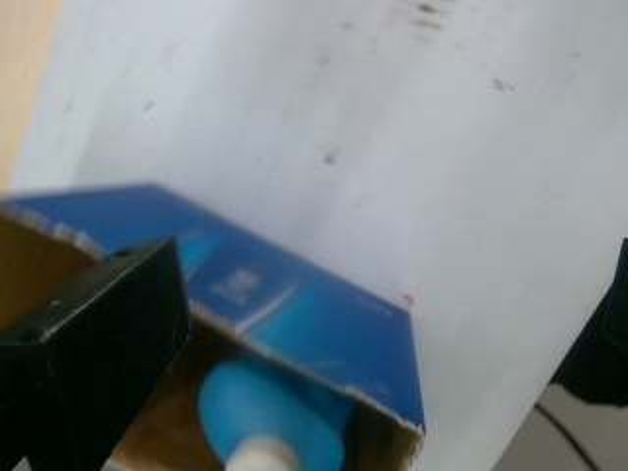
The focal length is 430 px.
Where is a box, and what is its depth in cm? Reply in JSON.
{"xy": [273, 309], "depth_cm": 24.8}
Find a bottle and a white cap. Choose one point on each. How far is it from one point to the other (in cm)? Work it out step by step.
Bottle: at (273, 417), depth ≈ 20.6 cm
White cap: at (265, 454), depth ≈ 19.0 cm
Gap in the image plane ≈ 1.0 cm
Depth gap = 20.6 - 19.0 = 1.6 cm
Total distance = √(gap in the image plane² + depth gap²) = √(1.0² + 1.6²) = 1.9 cm
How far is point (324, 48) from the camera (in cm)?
33.1
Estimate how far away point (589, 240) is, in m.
0.35
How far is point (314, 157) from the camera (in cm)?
34.8
